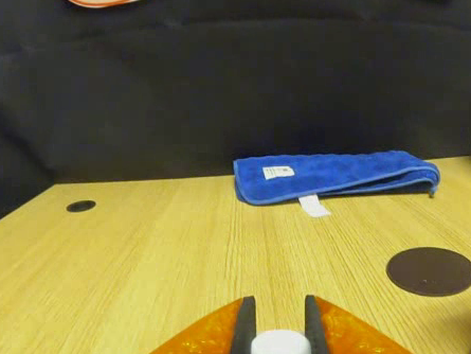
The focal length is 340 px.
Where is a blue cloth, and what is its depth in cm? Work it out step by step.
Pixel: (328, 175)
Edges: (235, 182), (437, 170)
Apparent size = √((437 - 235)² + (182 - 170)²) = 202 px
True size ≈ 37.3 cm
Depth = focal length · true size / apparent size = 340 · 37.3 / 202 = 62.8 cm
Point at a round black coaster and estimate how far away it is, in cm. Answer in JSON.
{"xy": [427, 270], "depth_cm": 33.3}
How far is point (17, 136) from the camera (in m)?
0.586
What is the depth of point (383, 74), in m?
0.620
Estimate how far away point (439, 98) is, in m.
0.637
